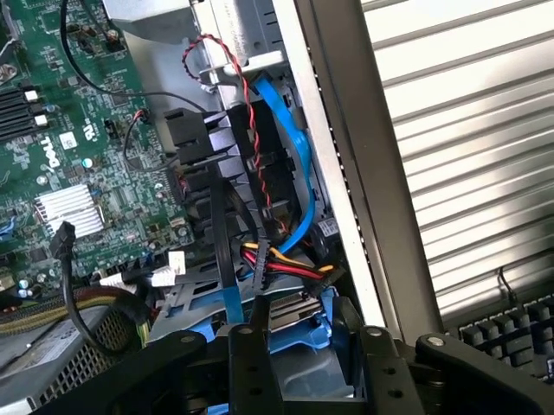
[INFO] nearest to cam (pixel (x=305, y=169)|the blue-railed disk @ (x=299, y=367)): pixel (x=305, y=169)
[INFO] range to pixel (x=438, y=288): 39.8 cm
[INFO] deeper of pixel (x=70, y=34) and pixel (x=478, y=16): pixel (x=478, y=16)
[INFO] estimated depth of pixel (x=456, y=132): 37.8 cm
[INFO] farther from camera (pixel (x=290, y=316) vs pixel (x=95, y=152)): pixel (x=95, y=152)
